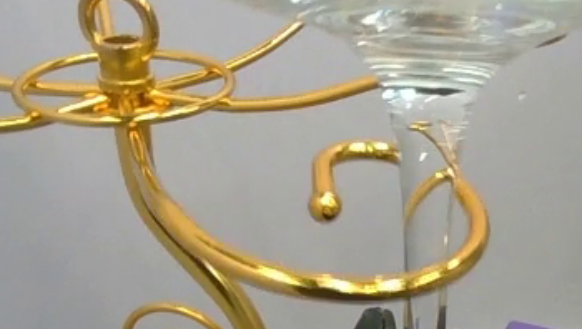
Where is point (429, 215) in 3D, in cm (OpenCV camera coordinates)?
(2.2, 0.8, 11.1)

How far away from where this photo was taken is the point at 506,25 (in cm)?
9.3

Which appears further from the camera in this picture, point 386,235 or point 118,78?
point 386,235

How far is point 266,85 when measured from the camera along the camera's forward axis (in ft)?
1.616

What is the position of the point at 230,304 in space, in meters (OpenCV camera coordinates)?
(-0.018, 0.045, 0.233)

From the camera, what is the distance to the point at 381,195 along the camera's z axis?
1.731ft

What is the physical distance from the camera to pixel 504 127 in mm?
517

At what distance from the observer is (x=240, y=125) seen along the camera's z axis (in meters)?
0.499

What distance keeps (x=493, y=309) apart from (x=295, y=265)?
0.567 feet

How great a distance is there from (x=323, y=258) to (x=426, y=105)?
0.445 meters

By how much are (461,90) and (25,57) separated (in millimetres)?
413

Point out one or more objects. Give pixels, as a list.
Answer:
- wine glass rack [123,60]

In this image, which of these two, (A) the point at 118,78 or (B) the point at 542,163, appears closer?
(A) the point at 118,78

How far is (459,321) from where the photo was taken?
57.4 centimetres

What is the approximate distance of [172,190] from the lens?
1.675 feet

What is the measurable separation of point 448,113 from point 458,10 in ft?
0.057

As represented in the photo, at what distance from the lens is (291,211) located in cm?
52.5
